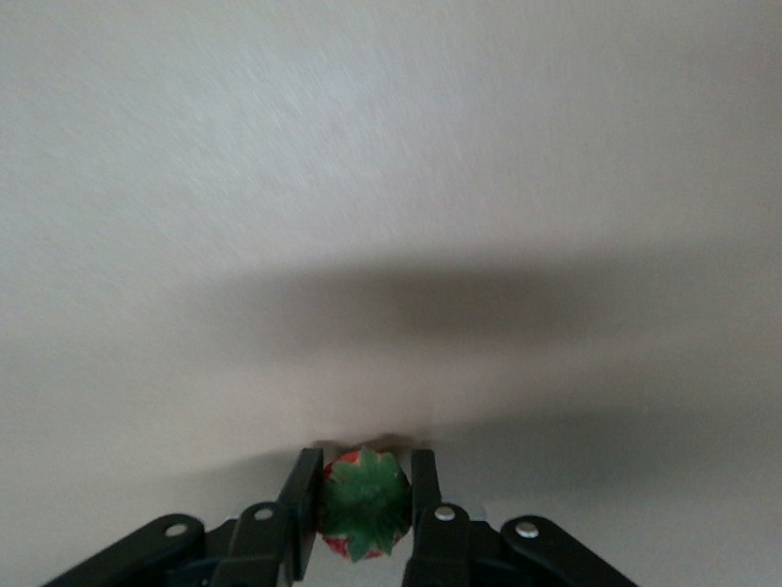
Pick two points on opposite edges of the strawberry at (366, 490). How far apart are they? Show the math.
Real size ≈ 3.1 cm
Edge pixels: (363, 558), (369, 449)
Size in the image = √((369 - 363)² + (558 - 449)²) = 109 px
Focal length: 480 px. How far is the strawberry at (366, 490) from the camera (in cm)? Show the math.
Depth = focal length · real size / size in the image = 480 · 3.1 / 109 = 13.7 cm
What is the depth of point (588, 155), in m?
0.14
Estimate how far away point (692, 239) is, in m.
0.15
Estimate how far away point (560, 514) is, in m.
0.17
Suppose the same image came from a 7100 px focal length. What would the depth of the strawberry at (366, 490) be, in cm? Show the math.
Depth = focal length · real size / size in the image = 7100 · 3.1 / 109 = 201.9 cm
